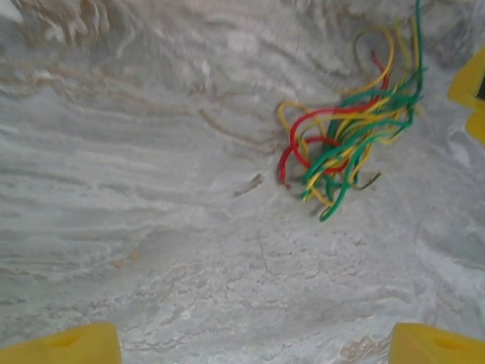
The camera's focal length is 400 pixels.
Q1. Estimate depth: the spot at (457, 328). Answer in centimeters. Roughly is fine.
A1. About 30 cm.

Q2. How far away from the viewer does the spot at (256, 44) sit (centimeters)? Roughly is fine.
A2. About 26 cm.

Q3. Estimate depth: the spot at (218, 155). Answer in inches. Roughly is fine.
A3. About 9 in.

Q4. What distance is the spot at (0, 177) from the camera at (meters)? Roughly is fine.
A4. About 0.16 m.

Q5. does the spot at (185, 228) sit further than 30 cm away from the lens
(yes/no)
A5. No.

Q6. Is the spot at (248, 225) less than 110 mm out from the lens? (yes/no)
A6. No.

